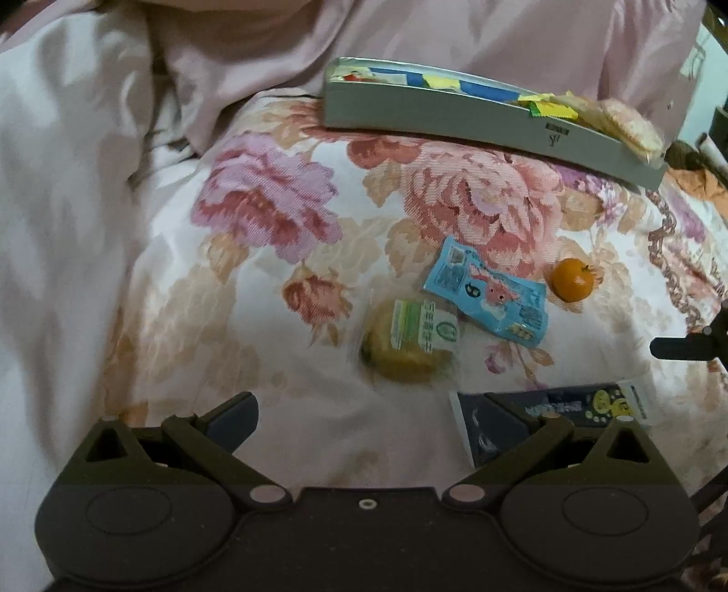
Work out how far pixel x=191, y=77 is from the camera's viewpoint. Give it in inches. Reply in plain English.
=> 8.2 inches from the camera.
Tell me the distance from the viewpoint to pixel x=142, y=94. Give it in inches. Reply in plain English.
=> 7.2 inches from the camera.
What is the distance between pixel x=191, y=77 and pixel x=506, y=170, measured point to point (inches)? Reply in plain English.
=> I get 10.9 inches.
